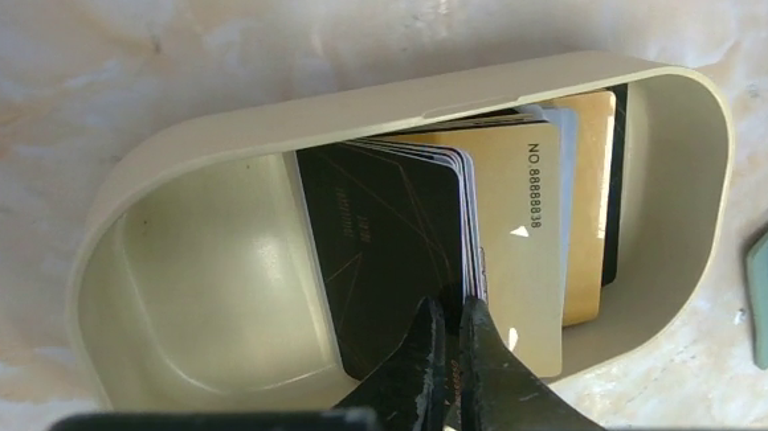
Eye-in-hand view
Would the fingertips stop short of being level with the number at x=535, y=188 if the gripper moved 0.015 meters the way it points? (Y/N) Y
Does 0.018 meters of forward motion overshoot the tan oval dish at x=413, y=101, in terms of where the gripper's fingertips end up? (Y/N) N
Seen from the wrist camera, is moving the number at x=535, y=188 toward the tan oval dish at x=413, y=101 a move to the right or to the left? left
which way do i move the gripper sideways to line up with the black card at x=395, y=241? left
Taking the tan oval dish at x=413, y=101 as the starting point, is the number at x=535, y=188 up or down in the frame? down
